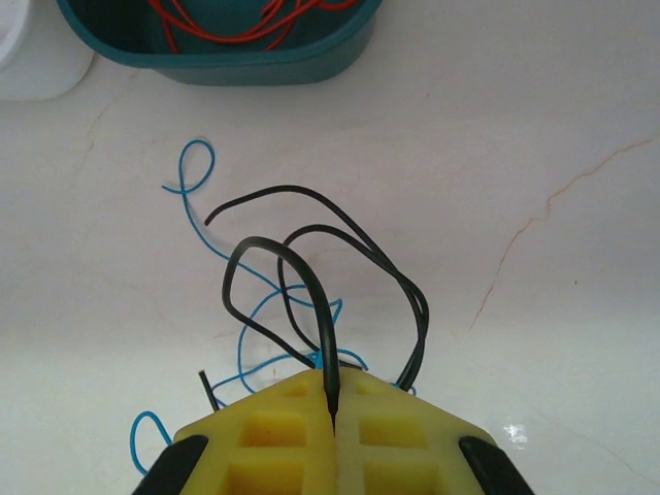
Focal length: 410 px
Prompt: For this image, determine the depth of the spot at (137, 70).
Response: Estimated at 10 in.

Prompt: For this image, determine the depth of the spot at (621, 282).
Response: Estimated at 9 in.

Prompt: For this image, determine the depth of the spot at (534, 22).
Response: Estimated at 9 in.

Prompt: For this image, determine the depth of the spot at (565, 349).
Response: Estimated at 9 in.

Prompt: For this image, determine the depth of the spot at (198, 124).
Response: Estimated at 10 in.

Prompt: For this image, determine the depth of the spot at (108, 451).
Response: Estimated at 11 in.

